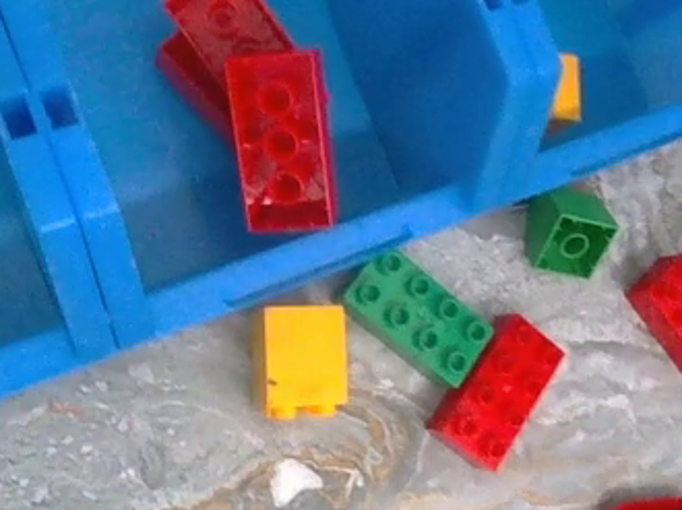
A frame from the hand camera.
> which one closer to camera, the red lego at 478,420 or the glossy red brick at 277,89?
The glossy red brick
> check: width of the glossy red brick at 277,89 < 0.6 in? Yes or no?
No
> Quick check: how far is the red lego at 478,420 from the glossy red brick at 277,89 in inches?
6 in
